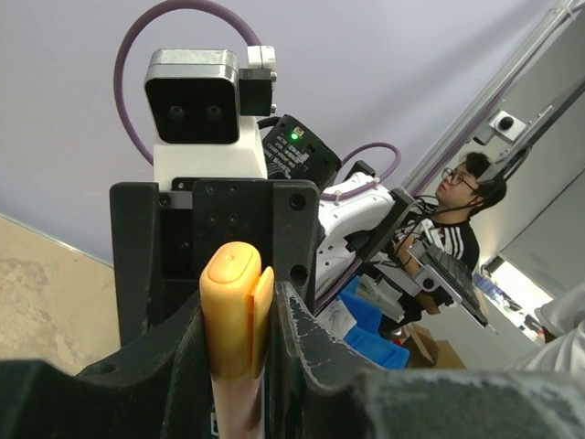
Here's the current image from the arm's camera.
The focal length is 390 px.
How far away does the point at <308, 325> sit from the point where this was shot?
Approx. 0.100 m.

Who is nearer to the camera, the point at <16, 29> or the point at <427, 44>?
The point at <16, 29>.

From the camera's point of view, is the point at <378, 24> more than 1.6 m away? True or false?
False.

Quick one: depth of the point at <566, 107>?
Approx. 0.625 m.

